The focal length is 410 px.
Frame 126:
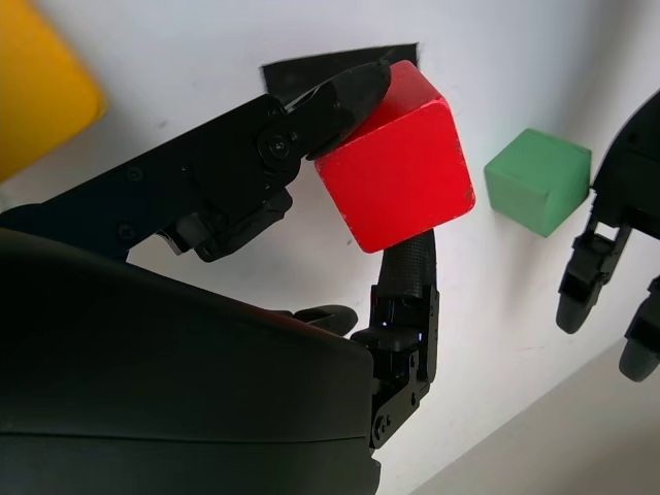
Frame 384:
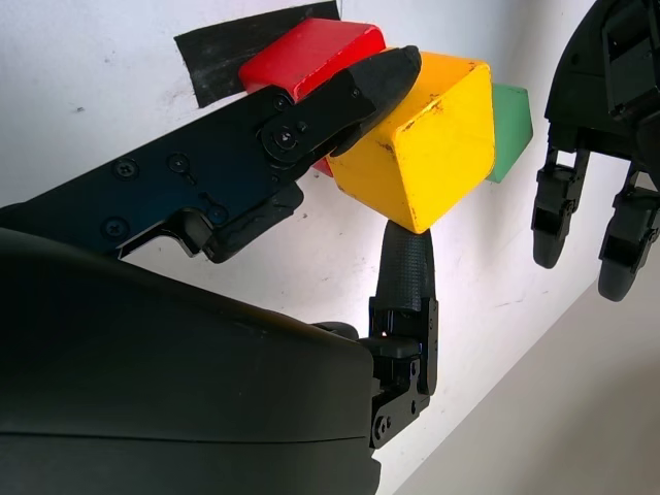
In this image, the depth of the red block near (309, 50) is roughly 0.166 m.
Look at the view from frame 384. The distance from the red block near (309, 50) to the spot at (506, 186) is 0.286 m.
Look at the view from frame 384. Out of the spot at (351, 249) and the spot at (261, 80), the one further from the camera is the spot at (351, 249).
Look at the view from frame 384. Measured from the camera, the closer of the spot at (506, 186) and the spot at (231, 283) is the spot at (231, 283).
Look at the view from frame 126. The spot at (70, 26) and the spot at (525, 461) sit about 0.820 m from each other.
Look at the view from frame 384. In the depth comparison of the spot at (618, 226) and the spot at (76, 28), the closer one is the spot at (76, 28).
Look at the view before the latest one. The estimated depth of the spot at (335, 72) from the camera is 0.188 m.
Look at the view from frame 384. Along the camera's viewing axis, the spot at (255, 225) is 0.087 m out.
